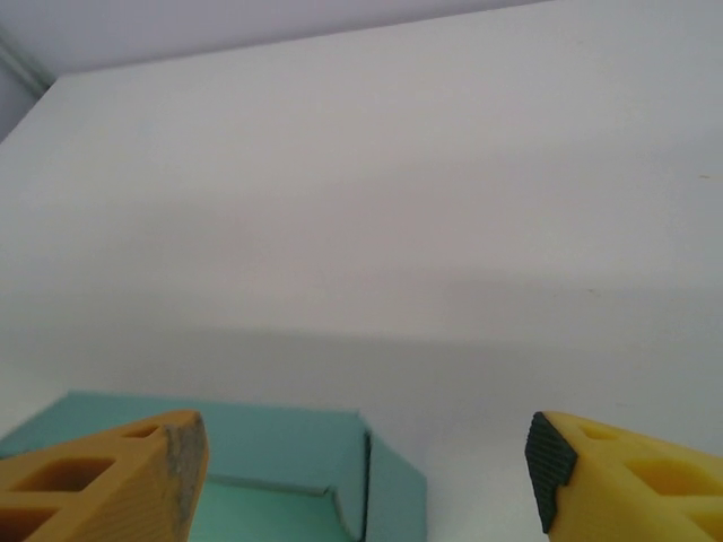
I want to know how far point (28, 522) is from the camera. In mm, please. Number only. 60
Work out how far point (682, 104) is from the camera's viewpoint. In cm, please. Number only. 31.6
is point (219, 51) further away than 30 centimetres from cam yes
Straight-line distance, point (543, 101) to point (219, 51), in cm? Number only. 43.0
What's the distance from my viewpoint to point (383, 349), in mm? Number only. 279
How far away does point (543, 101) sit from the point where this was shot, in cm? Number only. 35.7
